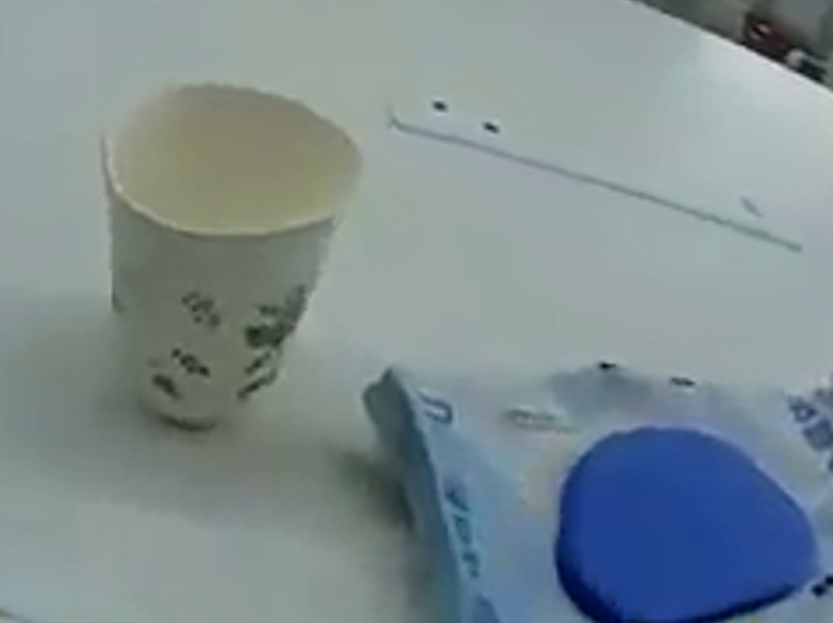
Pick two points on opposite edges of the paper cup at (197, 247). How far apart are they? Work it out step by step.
Real span ≈ 9.5 cm
Edges: (138, 399), (259, 90)
Span in pixels = √((259 − 138)² + (399 − 90)²) = 332 px
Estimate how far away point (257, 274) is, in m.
0.17
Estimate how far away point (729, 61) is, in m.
0.84
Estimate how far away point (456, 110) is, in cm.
43.4
